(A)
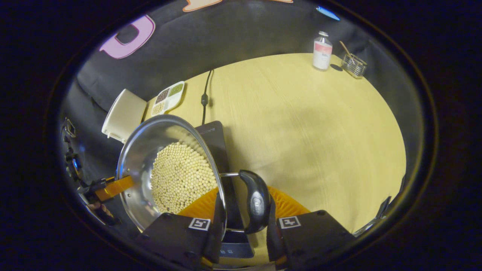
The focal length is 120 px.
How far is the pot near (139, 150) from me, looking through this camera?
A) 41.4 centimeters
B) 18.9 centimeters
B) 18.9 centimeters

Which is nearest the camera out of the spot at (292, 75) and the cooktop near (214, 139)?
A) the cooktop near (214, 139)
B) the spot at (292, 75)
A) the cooktop near (214, 139)

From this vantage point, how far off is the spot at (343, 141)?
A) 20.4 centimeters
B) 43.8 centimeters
A) 20.4 centimeters

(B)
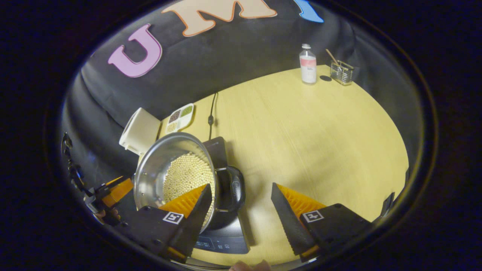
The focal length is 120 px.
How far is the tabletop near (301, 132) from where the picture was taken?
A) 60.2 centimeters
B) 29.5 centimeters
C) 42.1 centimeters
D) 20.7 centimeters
B) 29.5 centimeters

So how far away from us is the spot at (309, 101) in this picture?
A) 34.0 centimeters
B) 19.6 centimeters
A) 34.0 centimeters

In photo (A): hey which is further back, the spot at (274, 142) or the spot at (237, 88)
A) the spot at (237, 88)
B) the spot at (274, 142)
A) the spot at (237, 88)

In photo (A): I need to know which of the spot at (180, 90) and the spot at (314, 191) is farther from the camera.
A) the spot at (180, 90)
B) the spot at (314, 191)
A) the spot at (180, 90)

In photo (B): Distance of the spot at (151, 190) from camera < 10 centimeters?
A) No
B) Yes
A) No

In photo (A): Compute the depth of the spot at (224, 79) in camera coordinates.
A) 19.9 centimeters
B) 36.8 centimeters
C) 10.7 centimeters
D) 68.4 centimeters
B) 36.8 centimeters

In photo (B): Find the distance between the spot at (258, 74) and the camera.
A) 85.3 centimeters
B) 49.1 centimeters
B) 49.1 centimeters

